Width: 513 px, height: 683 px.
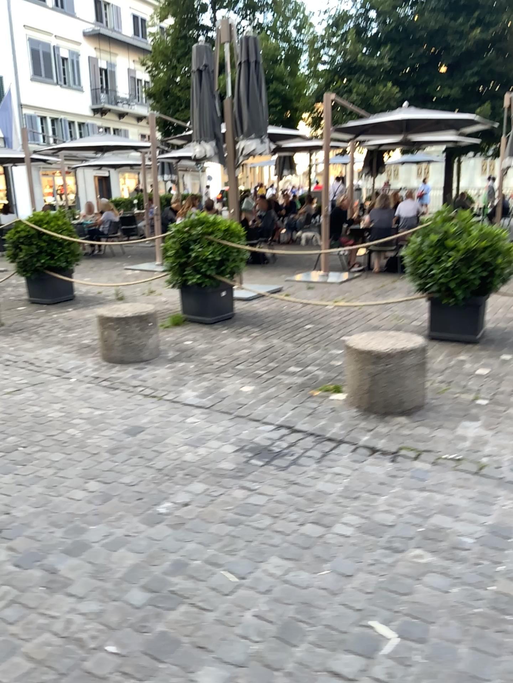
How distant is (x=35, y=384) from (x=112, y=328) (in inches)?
31.4

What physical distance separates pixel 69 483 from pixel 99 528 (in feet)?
1.51

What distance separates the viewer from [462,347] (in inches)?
190

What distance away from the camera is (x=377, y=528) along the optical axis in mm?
2287

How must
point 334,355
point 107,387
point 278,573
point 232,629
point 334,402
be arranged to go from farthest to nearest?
1. point 334,355
2. point 107,387
3. point 334,402
4. point 278,573
5. point 232,629

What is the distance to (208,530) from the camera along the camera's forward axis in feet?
7.48

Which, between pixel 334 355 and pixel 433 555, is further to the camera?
pixel 334 355

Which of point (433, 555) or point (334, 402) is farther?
point (334, 402)

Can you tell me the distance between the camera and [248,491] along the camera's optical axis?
8.54 feet

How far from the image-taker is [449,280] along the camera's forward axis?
4.78 meters

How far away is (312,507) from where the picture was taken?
2.45 m

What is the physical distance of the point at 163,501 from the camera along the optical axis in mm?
2510

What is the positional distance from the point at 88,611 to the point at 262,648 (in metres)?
0.58

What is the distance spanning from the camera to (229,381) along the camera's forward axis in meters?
4.15

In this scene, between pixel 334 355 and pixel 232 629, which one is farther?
pixel 334 355

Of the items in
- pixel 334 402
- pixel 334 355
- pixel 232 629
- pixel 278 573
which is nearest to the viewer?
pixel 232 629

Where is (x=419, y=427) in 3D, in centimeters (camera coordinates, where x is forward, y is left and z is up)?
(329, -94, -53)

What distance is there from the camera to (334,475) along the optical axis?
2.75m

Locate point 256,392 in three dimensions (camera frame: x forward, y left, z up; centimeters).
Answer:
(392, -1, -40)

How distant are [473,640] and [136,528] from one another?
128cm

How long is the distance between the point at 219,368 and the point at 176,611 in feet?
8.88

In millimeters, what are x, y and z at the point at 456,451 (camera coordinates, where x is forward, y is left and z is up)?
(2982, -1046, -607)

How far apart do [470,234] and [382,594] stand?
12.2 ft
